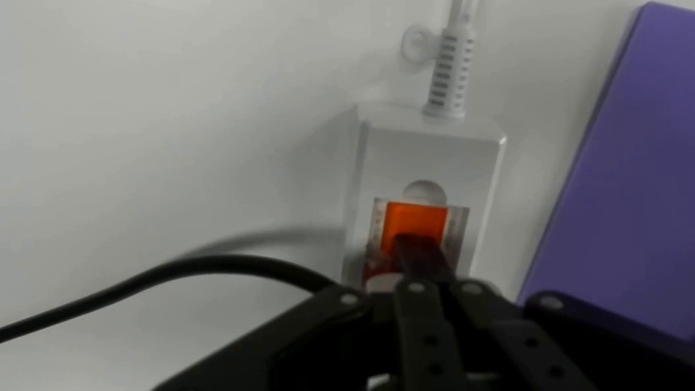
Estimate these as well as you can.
Along the viewing direction, how far away is the orange switch at pixel (415, 218)? [mm] Leave out the unit. Answer: 172
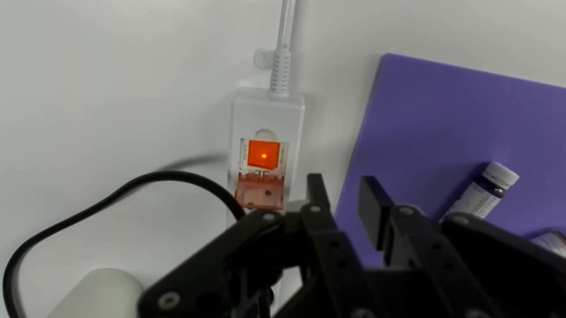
Along the viewing direction, how far away is the translucent reddish cover at pixel (260, 193)? [mm] Leave out the unit. Answer: 232
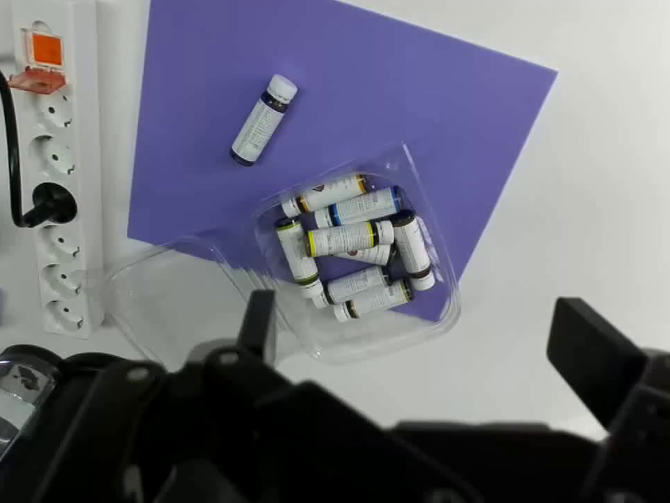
Along the viewing direction, how far away is the black plug at pixel (55, 205)? [mm] Leave out the unit. Answer: 442
